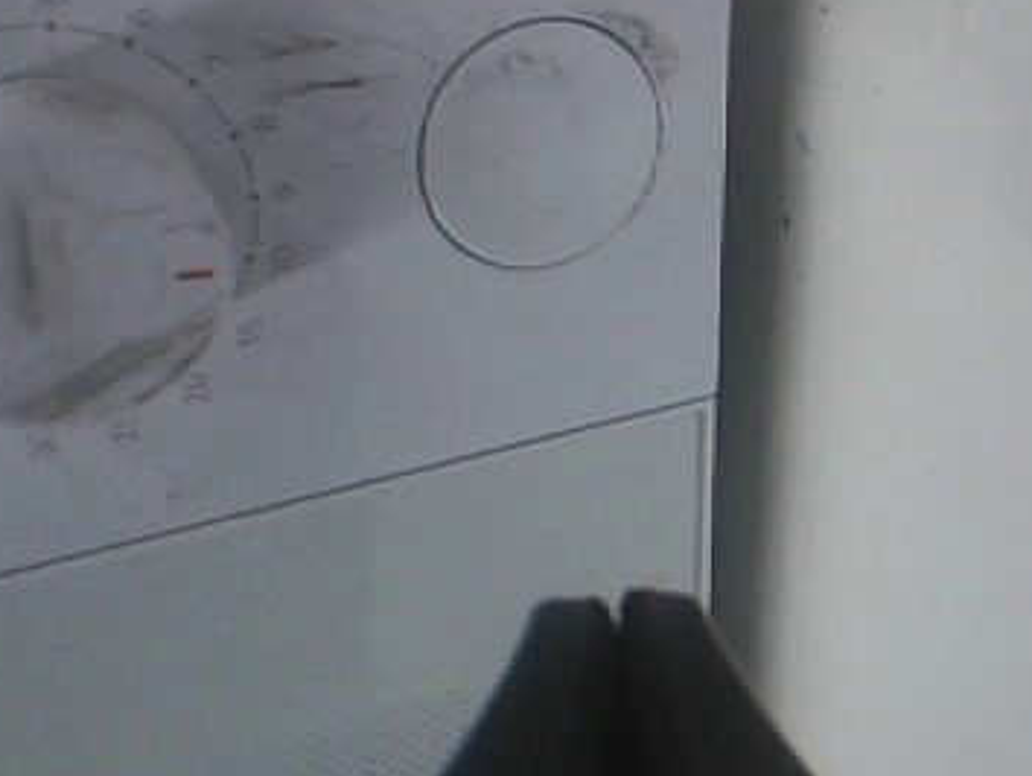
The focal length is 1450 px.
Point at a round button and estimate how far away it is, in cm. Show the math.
Position in the image: (540, 135)
Edge pixels: (540, 21), (540, 266)
Span in the image = 266 - 21 = 245 px
Physical span ~ 3.4 cm
Distance = focal length * physical span / span in the image = 1450 * 3.4 / 245 = 20.1 cm
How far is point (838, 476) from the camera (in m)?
0.228
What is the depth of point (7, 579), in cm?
18.9
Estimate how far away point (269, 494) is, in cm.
20.0
